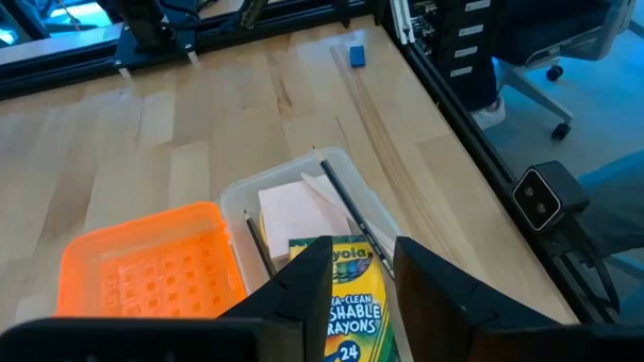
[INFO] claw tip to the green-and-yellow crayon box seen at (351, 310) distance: 16 centimetres
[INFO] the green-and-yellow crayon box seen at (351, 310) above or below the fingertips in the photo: below
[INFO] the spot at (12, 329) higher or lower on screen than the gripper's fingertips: lower
